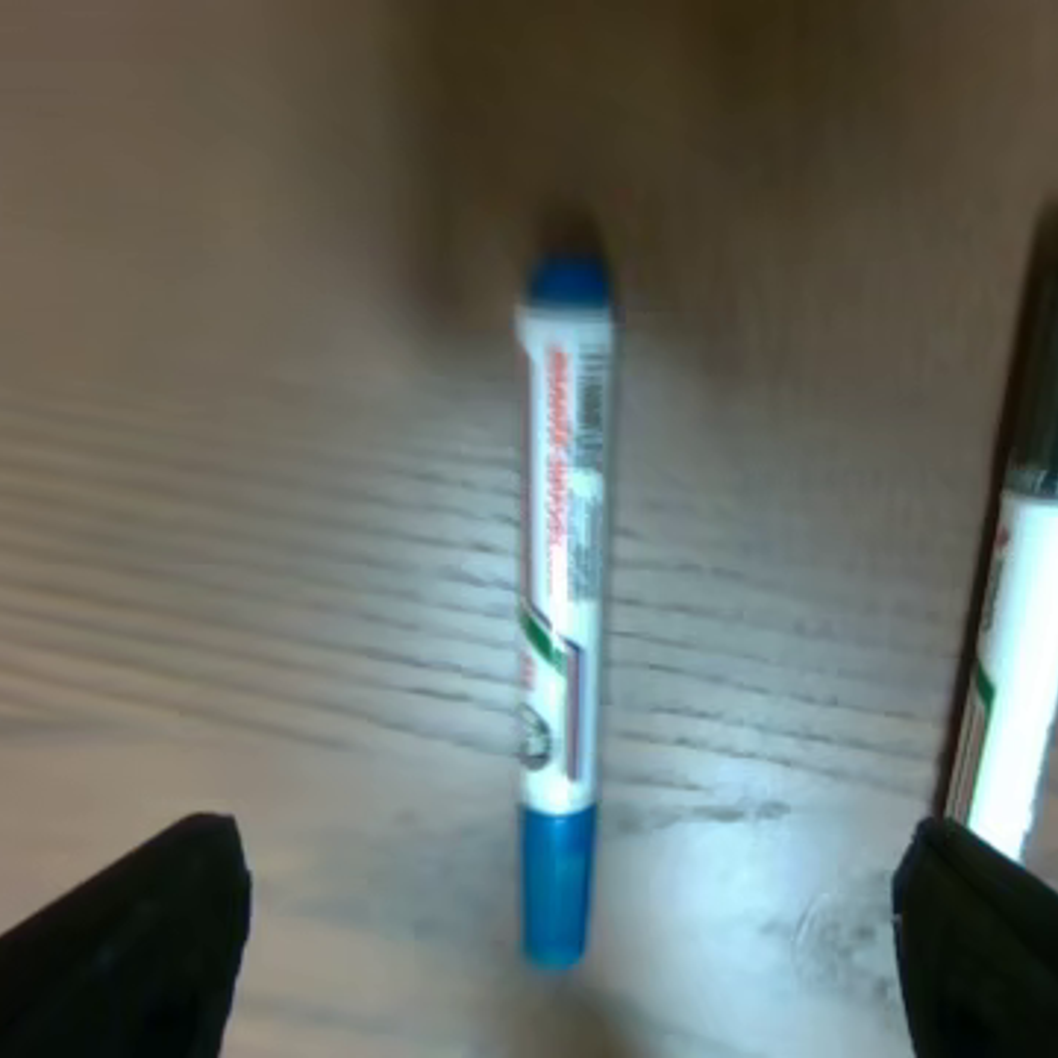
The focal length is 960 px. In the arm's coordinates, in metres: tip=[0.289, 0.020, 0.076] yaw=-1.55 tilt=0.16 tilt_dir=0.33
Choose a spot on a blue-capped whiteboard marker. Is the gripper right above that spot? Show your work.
Blue-capped whiteboard marker: at (565, 318)
Where the gripper would land: (578, 598)
Offset right in the picture: about -0.003 m
Offset up in the picture: about 0.048 m
Picture right, in the arm's axes = (cos(yaw), sin(yaw)) = (cos(-1.55), sin(-1.55)) = (0.021, -1.000)
Picture up, in the arm's axes = (-sin(yaw), cos(yaw)) = (1.000, 0.021)
Move = offset right * picture right + offset up * picture up = -0.003 * (0.021, -1.000) + 0.048 * (1.000, 0.021) = (0.048, 0.004) m
Goal = tip + move = (0.289, 0.020) + (0.048, 0.004) = (0.337, 0.024) m
Length of the move = sqrt(0.048^2 + 0.004^2) = 0.048 m
Lined up (within 0.02 m)? 0.048 >= 0.02, so no
